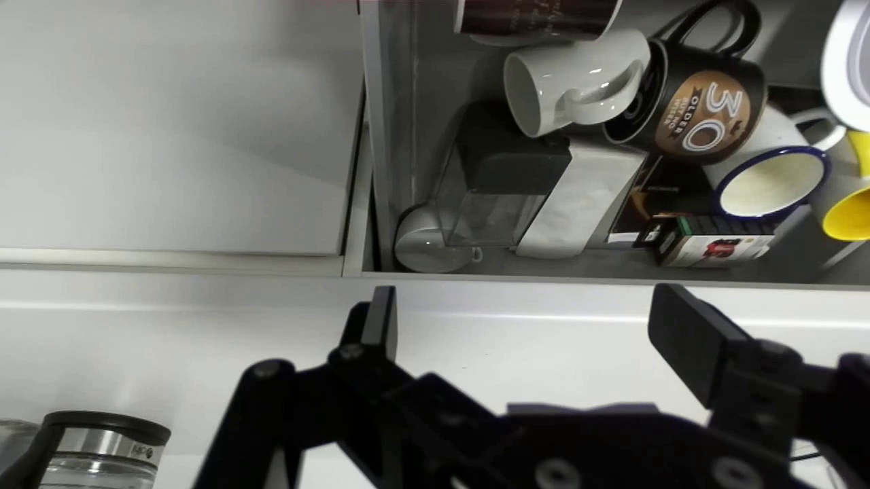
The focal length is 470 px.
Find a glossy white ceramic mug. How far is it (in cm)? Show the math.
Position in the image: (564, 78)
Endpoints: (506, 97), (645, 70)
Size in pixels = sqrt((645 - 506)^2 + (97 - 70)^2) = 142 px
Actual size ≈ 11.1 cm
Distance from the camera = focal length * actual size / size in pixels = 470 * 11.1 / 142 = 36.7 cm
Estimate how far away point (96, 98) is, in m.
0.531
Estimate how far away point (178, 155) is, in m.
0.493
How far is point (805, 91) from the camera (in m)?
0.438
